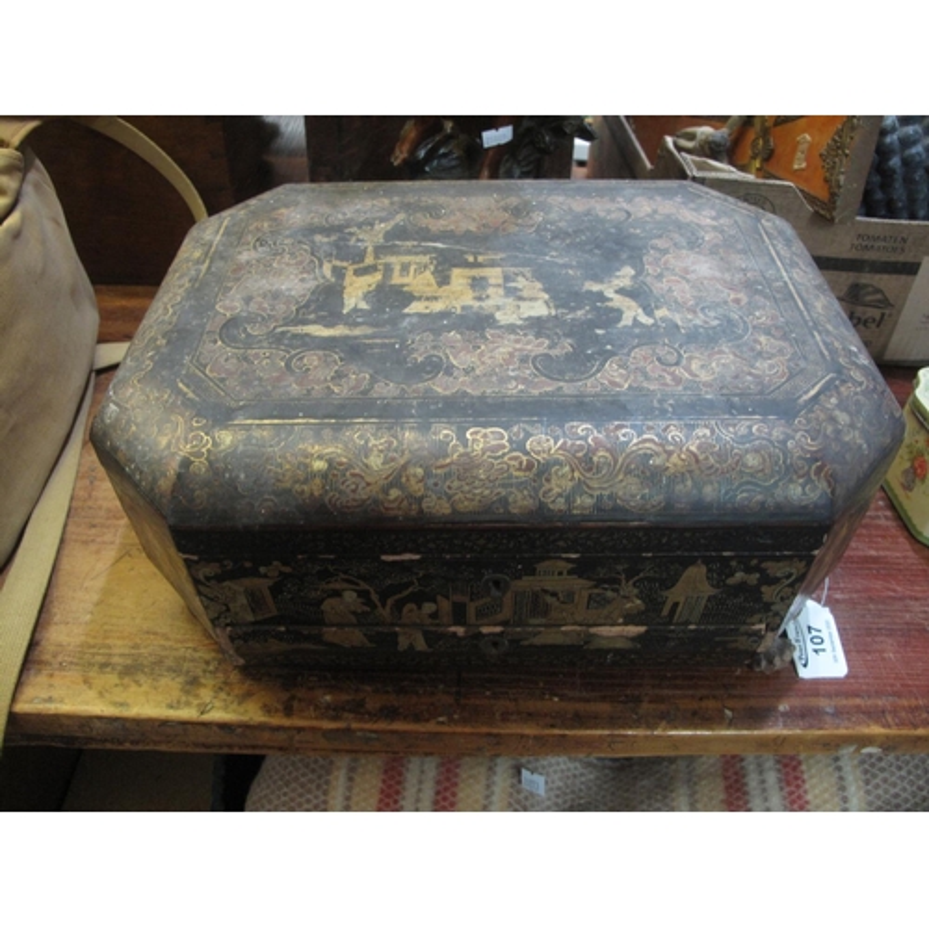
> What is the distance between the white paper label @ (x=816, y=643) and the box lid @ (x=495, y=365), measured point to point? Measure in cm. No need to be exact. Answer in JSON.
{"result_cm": 23}
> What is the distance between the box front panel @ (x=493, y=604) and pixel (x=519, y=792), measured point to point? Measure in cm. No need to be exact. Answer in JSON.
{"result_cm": 17}
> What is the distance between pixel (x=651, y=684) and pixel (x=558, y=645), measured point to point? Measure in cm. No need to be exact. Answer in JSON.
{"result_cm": 6}
